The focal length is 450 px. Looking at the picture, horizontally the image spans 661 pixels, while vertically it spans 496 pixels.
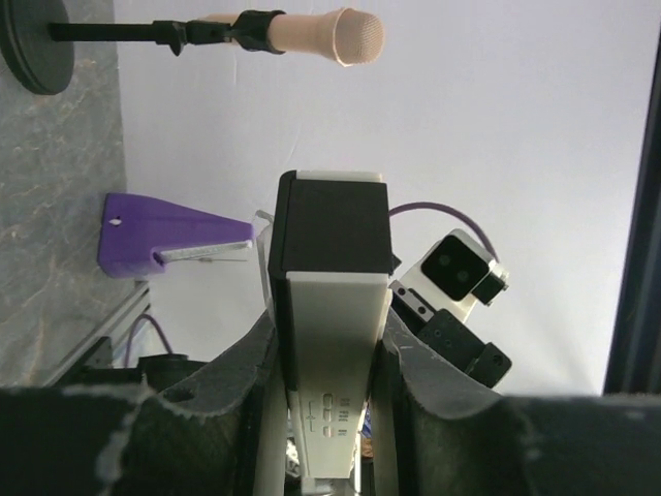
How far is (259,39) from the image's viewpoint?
0.446 metres

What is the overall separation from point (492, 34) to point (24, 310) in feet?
2.620

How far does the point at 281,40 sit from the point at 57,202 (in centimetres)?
29.4

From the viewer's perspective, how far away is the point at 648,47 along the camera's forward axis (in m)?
0.804

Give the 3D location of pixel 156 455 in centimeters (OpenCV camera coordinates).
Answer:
(-1.4, 1.7, 3.6)

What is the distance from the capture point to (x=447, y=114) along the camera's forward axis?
0.792 m

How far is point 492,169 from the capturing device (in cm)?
82.3

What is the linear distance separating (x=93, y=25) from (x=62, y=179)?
0.546 ft

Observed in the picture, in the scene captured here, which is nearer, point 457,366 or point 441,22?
point 457,366

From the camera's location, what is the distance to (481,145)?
81.1 cm

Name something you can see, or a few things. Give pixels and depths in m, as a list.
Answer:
- remote control (329, 304): 0.087 m

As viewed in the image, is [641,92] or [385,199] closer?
[385,199]

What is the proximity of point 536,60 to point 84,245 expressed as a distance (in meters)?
0.788

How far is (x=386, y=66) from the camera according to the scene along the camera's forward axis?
763 mm

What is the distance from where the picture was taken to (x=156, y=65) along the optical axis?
0.718 metres

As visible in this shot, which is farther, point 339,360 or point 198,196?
point 198,196

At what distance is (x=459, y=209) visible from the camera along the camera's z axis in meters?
0.832

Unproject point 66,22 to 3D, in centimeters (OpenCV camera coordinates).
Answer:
(-27.1, -23.2, 45.7)
